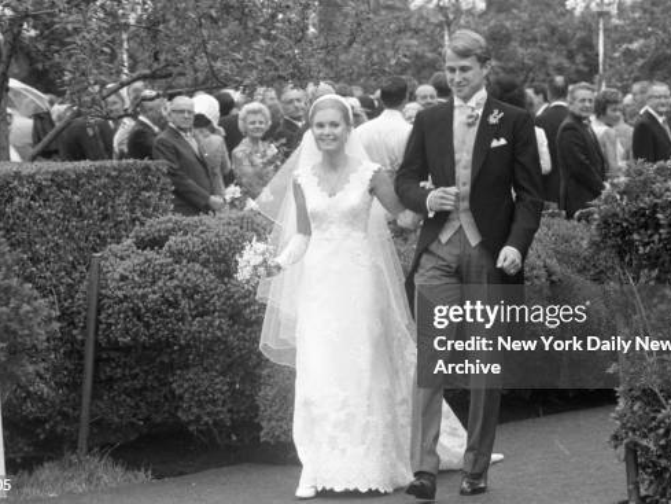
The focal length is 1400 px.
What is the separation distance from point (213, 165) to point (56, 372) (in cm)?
453

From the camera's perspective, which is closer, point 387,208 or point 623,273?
point 623,273

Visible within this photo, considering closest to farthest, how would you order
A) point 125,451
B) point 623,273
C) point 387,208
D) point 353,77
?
point 623,273
point 387,208
point 125,451
point 353,77

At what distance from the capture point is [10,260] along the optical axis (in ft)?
25.4

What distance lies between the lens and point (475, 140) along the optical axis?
24.2 feet

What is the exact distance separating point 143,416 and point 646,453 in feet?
11.4

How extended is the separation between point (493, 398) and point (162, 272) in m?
2.24

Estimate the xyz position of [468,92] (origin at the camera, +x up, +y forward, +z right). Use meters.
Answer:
(0.84, 7.43, 0.70)

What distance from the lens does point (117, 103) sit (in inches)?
493

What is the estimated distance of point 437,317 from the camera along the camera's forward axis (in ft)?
24.2

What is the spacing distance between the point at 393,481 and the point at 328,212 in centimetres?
153

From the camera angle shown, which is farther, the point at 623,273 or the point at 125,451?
the point at 125,451

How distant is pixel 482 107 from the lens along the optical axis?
7419 mm

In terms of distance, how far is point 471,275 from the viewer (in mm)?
7309

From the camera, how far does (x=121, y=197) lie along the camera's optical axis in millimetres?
9014

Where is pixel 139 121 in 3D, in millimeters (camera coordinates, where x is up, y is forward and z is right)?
(1137, 12258, -1711)

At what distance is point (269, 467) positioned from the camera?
8603mm

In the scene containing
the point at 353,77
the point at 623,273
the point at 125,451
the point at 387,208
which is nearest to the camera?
the point at 623,273

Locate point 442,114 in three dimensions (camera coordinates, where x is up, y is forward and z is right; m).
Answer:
(0.73, 7.49, 0.57)

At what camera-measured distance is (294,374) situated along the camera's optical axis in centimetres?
834

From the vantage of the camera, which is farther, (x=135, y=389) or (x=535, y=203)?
(x=135, y=389)

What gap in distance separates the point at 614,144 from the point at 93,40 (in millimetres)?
6884

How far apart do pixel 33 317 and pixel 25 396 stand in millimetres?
980
